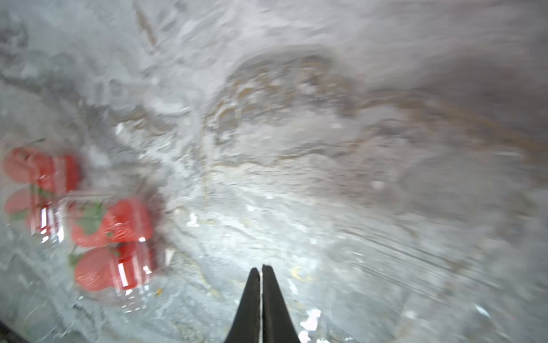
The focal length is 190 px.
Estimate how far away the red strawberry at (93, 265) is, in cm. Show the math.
Real size ≈ 3.5 cm
Opposite edges: (90, 250), (100, 290)
Size in pixels = √((100 - 90)² + (290 - 250)²) = 41 px
Distance = focal length × real size / size in pixels = 190 × 3.5 / 41 = 16.2 cm
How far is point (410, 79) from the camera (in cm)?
12.0
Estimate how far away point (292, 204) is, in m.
0.15
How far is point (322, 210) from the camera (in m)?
0.14
